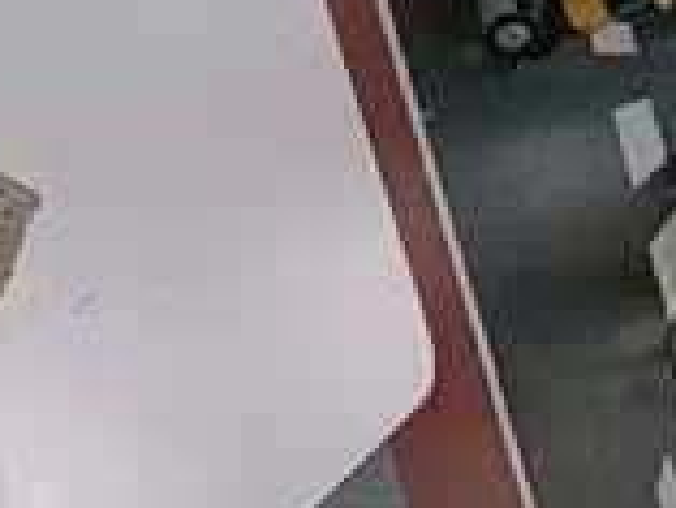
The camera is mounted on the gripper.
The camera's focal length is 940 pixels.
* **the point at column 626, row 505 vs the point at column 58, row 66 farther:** the point at column 626, row 505
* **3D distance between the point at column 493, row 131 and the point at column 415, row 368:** 135.5 inches
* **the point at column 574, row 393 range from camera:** 161.0 inches
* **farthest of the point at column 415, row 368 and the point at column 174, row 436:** the point at column 415, row 368
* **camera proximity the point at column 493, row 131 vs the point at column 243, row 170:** the point at column 243, row 170
